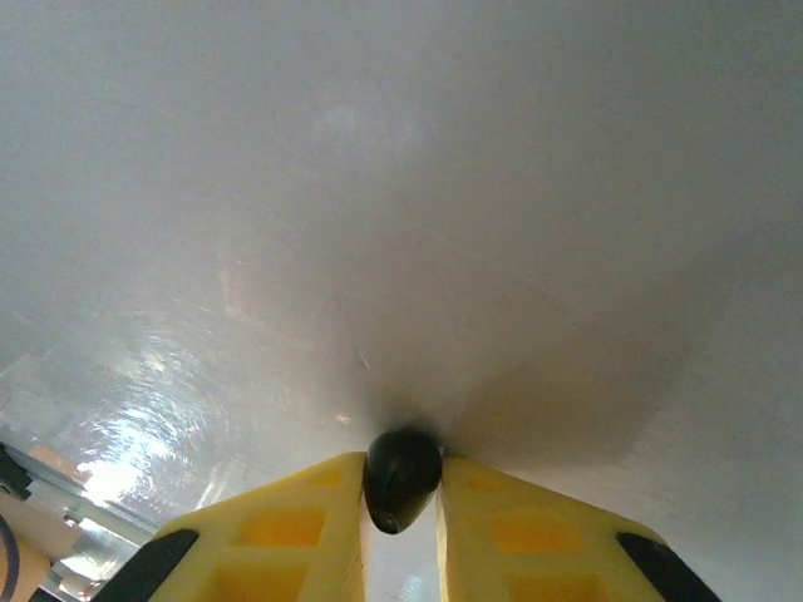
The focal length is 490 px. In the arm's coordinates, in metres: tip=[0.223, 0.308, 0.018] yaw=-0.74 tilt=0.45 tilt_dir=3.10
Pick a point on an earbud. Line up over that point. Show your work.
Earbud: pixel (402, 467)
Going straight down, the gripper lands at: (406, 477)
Offset right in the image ≈ 0.001 m
Offset up in the image ≈ 0.013 m
Image right, in the arm's axes = (cos(yaw), sin(yaw)) = (cos(-0.74), sin(-0.74)) = (0.738, -0.674)
Image up, in the arm's axes = (-sin(yaw), cos(yaw)) = (0.674, 0.738)
Move = offset right × image right + offset up × image up = 0.001 × (0.738, -0.674) + 0.013 × (0.674, 0.738) = (0.010, 0.009) m
New position = tip + move = (0.223, 0.308) + (0.010, 0.009) = (0.233, 0.317) m
Length of the move = √(0.010² + 0.009²) = 0.013 m
Lined up before moving (within 0.02 m)? 0.013 < 0.02, so yes
